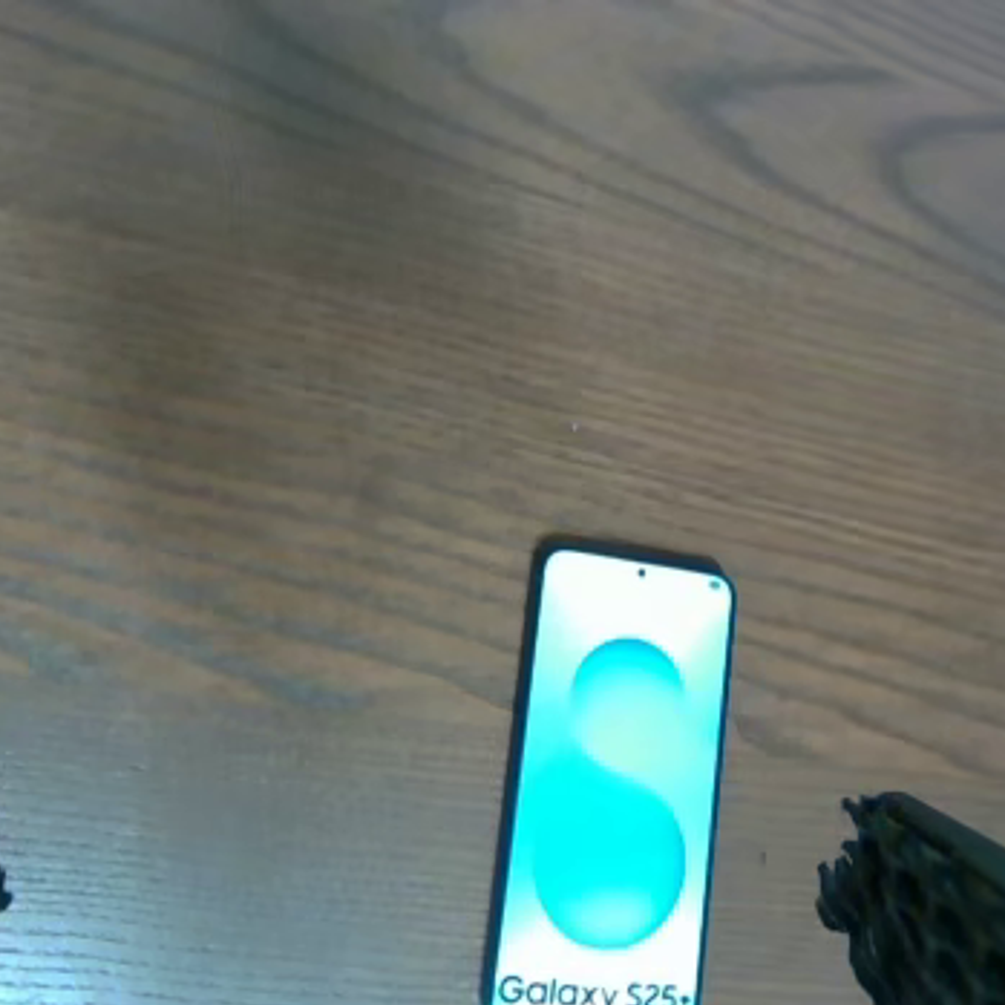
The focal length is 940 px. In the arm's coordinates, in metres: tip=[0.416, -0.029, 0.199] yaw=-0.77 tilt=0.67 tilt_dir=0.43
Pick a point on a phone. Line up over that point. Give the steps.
Phone: pixel (600, 917)
Where the gripper would land: (220, 728)
Gap right in the picture: about 0.123 m
Gap up in the picture: about -0.061 m
Picture right, in the arm's axes = (cos(yaw), sin(yaw)) = (cos(-0.77), sin(-0.77)) = (0.718, -0.696)
Picture up, in the arm's axes = (-sin(yaw), cos(yaw)) = (0.696, 0.718)
Move = gap right * picture right + gap up * picture up = 0.123 * (0.718, -0.696) + (-0.061) * (0.696, 0.718) = (0.046, -0.129) m
Goal = tip + move = (0.416, -0.029) + (0.046, -0.129) = (0.462, -0.158) m
Length of the move = sqrt(0.046^2 + (-0.129)^2) = 0.137 m
Already lined up (within 0.02 m)? 0.137 >= 0.02, so no
